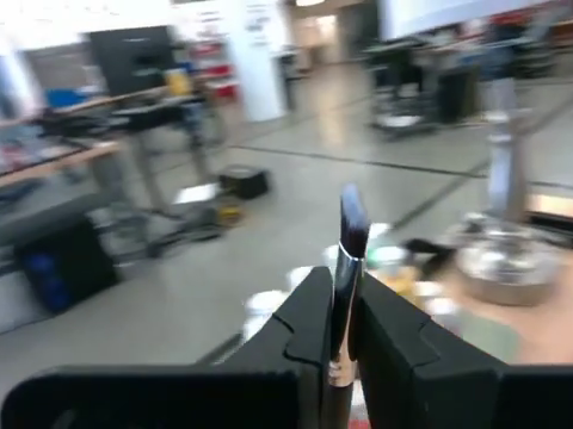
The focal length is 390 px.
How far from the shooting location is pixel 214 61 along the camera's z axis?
5.583m

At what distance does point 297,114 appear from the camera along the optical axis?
20.137 ft

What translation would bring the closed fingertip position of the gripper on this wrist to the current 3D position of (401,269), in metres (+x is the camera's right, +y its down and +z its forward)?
(0.100, 0.035, 0.273)

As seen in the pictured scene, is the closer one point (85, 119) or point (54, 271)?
point (54, 271)

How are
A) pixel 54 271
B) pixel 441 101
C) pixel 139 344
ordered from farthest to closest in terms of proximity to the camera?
1. pixel 441 101
2. pixel 54 271
3. pixel 139 344

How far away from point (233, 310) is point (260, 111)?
4.471 meters

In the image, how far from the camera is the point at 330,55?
6450 millimetres

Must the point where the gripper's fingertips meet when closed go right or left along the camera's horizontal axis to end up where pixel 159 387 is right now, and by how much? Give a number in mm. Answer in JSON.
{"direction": "left", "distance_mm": 27}

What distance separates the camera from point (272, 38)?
561.7 centimetres

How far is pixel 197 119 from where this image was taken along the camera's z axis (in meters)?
3.100

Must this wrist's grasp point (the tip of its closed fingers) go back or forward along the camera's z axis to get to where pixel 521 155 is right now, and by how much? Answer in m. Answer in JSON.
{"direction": "forward", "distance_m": 0.362}

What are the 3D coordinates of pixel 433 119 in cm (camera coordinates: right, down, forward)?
(163.8, -105.2, 421.4)

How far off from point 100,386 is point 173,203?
11.314ft

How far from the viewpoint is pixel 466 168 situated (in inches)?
120.10

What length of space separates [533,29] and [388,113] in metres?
2.241

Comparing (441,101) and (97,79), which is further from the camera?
(441,101)

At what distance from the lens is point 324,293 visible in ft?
0.289

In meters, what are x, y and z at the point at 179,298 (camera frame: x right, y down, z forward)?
(-0.604, 0.479, 2.222)

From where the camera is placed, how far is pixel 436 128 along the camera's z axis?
13.717 feet

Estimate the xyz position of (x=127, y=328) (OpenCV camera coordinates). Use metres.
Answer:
(-0.838, 0.602, 2.067)

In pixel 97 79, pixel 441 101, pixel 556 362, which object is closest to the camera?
pixel 556 362

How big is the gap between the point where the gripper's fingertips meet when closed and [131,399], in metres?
0.078

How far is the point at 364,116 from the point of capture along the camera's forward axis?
5239 mm

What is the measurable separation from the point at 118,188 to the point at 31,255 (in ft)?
2.289

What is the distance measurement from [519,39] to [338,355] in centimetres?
46.0
